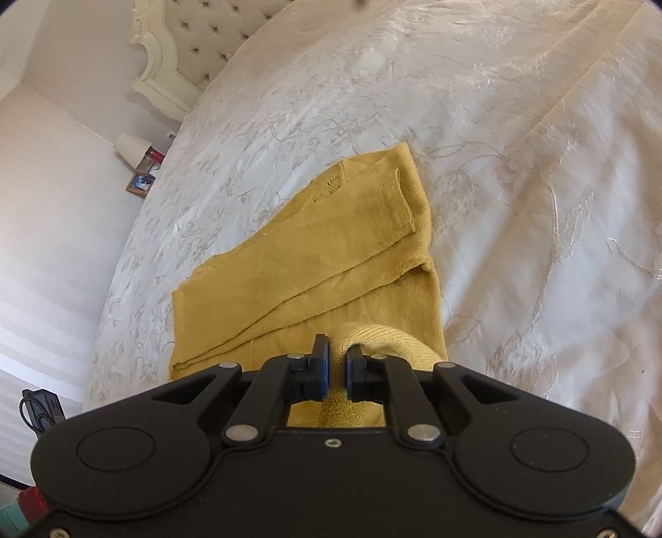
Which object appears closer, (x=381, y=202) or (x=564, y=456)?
(x=564, y=456)

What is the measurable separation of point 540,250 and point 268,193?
34.0 cm

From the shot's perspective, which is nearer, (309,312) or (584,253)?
(584,253)

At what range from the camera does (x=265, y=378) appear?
0.082 m

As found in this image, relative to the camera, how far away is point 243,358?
0.302 m

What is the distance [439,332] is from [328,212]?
0.559 ft

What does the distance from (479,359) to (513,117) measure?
0.205m

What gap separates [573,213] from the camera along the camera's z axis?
0.156 m

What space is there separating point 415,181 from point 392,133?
0.085 m

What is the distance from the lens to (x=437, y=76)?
0.290 metres

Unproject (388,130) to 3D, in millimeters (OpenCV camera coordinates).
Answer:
(54, -157, 305)

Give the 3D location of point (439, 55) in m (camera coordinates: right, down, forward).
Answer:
(0.127, -0.277, 0.301)

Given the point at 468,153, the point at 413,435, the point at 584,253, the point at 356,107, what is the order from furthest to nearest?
the point at 356,107
the point at 468,153
the point at 584,253
the point at 413,435

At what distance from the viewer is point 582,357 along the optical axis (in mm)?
131

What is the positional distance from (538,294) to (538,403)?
0.420 ft

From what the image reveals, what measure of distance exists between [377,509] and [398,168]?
10.69 inches

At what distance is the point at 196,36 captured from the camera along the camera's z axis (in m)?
0.878

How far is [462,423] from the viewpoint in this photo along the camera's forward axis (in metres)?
0.063

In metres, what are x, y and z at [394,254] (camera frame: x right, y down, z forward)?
(0.044, -0.017, 0.239)

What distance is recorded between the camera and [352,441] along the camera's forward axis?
0.055 metres

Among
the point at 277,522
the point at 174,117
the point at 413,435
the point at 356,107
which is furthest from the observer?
the point at 174,117

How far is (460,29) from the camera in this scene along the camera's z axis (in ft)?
0.972

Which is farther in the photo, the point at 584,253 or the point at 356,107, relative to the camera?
the point at 356,107
